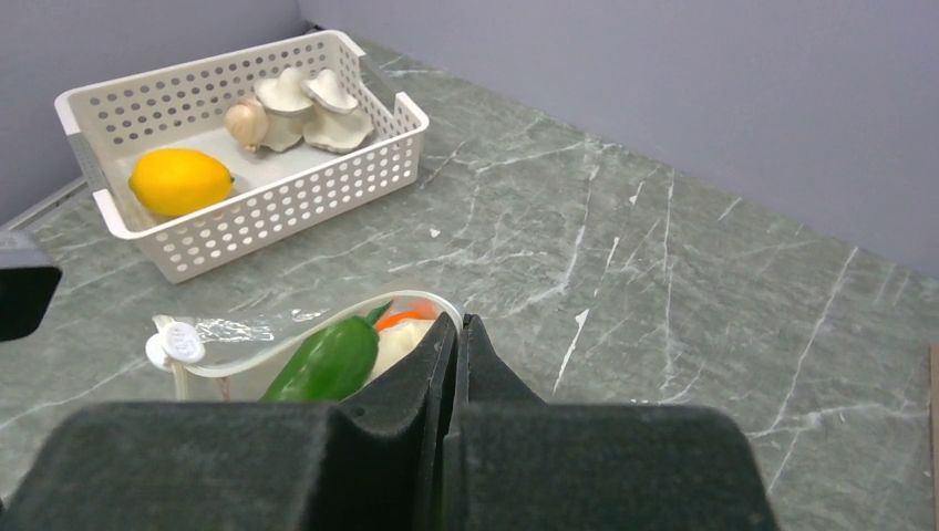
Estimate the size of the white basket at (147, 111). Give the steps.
Real size ≈ 30.1 cm
Opposite edges: (95, 199), (365, 84)
Size in pixels = √((365 - 95)² + (199 - 84)²) = 293 px
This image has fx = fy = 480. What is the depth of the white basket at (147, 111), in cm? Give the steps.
Distance = focal length · real size / size in pixels = 480 · 30.1 / 293 = 49.3 cm
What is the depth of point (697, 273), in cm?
53.2
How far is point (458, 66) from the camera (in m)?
0.686
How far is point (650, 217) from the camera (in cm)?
57.5
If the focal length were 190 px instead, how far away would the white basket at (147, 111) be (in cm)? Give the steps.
Distance = focal length · real size / size in pixels = 190 · 30.1 / 293 = 19.5 cm
